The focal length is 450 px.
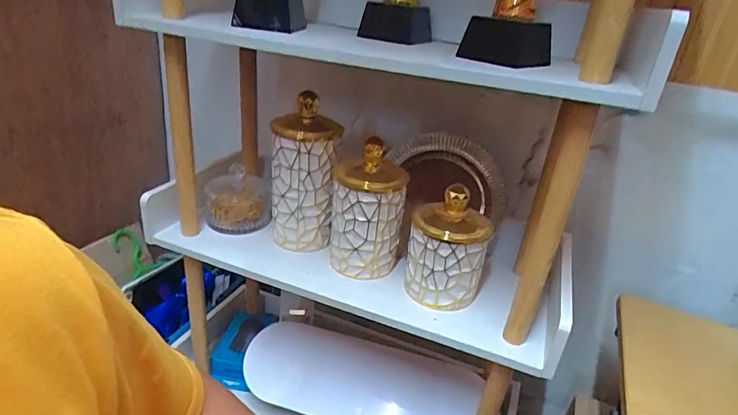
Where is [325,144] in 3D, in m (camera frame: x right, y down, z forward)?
(-0.063, -0.090, 0.654)

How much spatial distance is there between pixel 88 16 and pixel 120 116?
23.0 cm

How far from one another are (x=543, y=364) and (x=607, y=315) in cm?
37.9

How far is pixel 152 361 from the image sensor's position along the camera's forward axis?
287 millimetres

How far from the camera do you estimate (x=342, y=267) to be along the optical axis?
2.128ft

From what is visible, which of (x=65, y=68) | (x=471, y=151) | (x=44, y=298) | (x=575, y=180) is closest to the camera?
(x=44, y=298)

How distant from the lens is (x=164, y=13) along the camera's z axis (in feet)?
1.99

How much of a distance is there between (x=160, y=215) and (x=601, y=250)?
0.75 meters

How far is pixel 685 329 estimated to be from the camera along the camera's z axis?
60.1 cm

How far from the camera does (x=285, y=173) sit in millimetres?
664

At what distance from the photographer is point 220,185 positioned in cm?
75.8

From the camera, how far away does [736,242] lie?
0.71 metres

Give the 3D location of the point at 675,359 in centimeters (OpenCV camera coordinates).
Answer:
(36.7, 18.2, 54.4)

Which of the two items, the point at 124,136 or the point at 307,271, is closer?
the point at 307,271

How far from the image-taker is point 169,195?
0.71m

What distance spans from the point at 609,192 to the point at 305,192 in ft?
1.70

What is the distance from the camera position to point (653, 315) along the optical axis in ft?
2.02

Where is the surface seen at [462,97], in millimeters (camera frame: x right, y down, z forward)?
(162, -189, 784)

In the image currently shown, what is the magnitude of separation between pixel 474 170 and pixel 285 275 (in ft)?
1.20

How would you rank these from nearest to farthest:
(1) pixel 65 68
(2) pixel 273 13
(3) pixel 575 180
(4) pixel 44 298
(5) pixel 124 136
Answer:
1. (4) pixel 44 298
2. (3) pixel 575 180
3. (2) pixel 273 13
4. (1) pixel 65 68
5. (5) pixel 124 136

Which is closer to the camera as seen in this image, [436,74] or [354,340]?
[436,74]

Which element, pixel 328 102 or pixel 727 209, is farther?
pixel 328 102

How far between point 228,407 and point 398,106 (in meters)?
0.67
